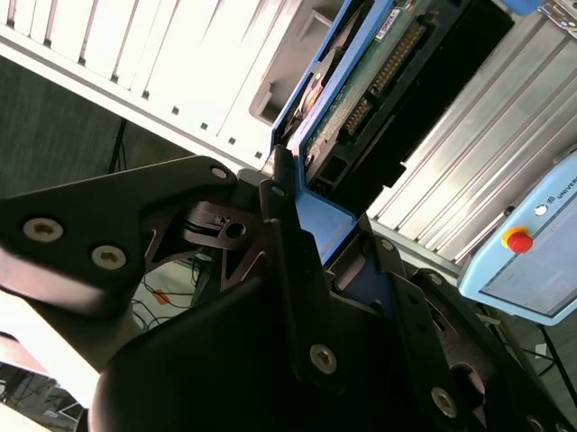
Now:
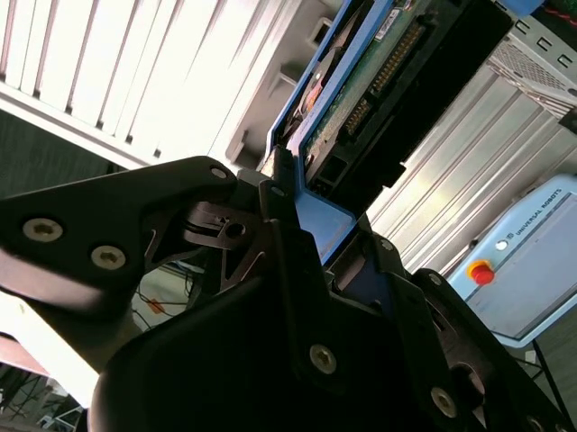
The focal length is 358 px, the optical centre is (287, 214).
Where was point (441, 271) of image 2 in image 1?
[472, 242]
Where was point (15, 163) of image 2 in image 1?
[18, 149]
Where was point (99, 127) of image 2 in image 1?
[114, 80]
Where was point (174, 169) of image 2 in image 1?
on the gripper
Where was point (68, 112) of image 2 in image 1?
[82, 64]
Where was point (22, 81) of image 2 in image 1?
[32, 28]
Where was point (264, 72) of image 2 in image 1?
[294, 16]
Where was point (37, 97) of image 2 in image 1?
[48, 46]
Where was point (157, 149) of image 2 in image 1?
[175, 107]
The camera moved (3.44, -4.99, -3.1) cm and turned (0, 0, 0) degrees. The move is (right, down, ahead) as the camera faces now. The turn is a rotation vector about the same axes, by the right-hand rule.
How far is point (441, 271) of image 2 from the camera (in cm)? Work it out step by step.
Match in image 1: (472, 242)
Lens distortion: small
Corrected for the turn = (472, 242) rotated by (0, 0, 0) degrees = (472, 242)
Shift in x = 472 - 441 = 31 px
Pixels from centre = 472 - 287 = 185 px
Depth = (focal length * move right - pixels from centre * move ahead) / shift = (358 * 3.44 - 185 * (-3.1)) / 31 = (1231.52 - (-573.5)) / 31 = 1805.02 / 31 = 58.2 cm
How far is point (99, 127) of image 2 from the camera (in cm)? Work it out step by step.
Match in image 1: (114, 80)
Lens distortion: small
Corrected for the turn = (114, 80) rotated by (0, 0, 0) degrees = (114, 80)
Shift in y = 80 - 127 = -47 px
Pixels from centre = 80 - 214 = -134 px
Depth = (focal length * move down - pixels from centre * move ahead) / shift = (358 * (-4.99) - (-134) * (-3.1)) / (-47) = (-1786.42 - 415.4) / (-47) = -2201.82 / (-47) = 46.8 cm
